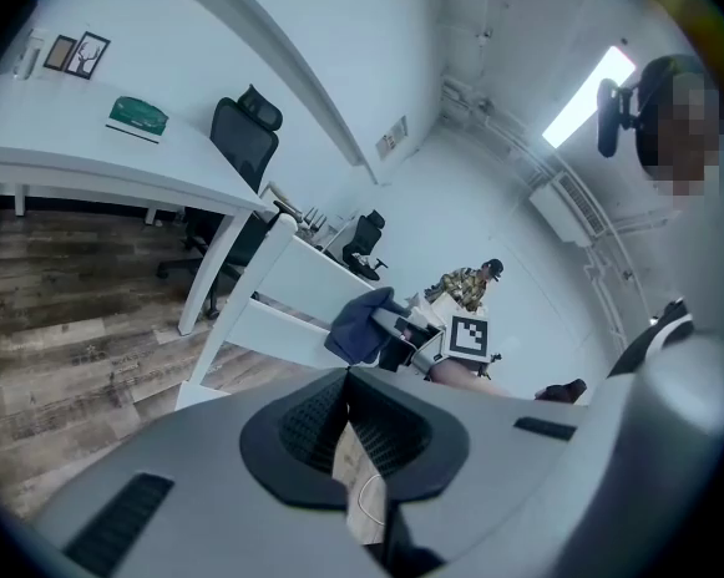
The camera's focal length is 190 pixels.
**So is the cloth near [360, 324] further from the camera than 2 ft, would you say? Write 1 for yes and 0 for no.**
0

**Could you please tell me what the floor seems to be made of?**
The floor seems to be made of wood or wood-look planks.

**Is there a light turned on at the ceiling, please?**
Yes, a bright rectangular light is on at the ceiling.

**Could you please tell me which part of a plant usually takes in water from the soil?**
The roots usually take in water from the soil.

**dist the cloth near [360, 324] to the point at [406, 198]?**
9.3 ft.

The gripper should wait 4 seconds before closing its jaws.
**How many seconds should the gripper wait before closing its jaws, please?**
The gripper should wait 4 seconds.

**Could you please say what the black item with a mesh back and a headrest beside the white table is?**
It is an office chair.

